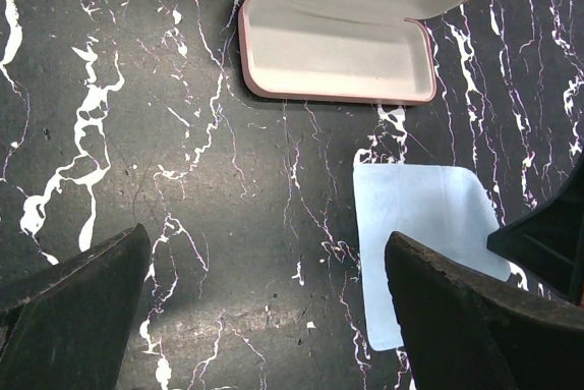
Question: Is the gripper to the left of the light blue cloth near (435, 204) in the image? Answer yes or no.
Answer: yes

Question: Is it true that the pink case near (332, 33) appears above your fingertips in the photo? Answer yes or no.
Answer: Yes.

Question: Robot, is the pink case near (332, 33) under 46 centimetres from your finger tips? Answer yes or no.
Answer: yes

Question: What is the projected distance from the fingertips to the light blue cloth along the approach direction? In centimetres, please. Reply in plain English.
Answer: The axial distance from the jaws to the light blue cloth is 11.8 centimetres.

